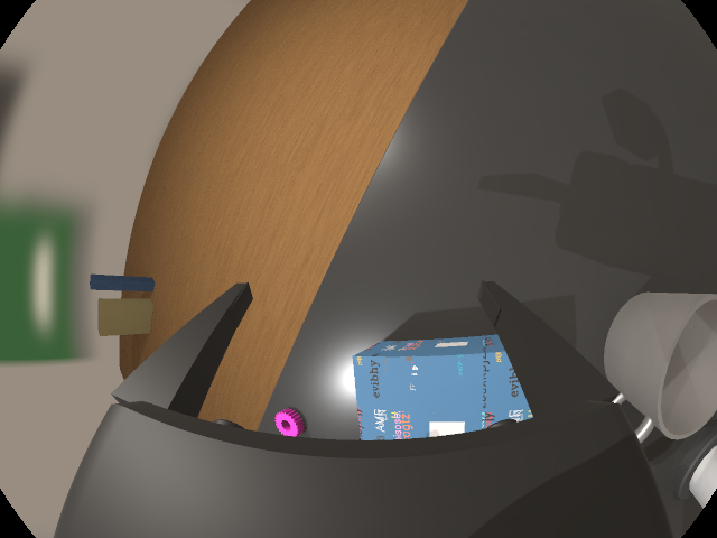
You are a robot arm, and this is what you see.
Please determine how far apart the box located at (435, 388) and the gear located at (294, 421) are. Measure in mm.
177
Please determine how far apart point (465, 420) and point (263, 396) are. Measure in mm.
1666
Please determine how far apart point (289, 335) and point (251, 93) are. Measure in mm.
2009
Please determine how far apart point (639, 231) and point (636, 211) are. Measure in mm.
17
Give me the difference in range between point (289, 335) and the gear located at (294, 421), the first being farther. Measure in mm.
1148
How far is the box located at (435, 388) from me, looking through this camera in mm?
140
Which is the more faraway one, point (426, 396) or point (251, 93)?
point (251, 93)
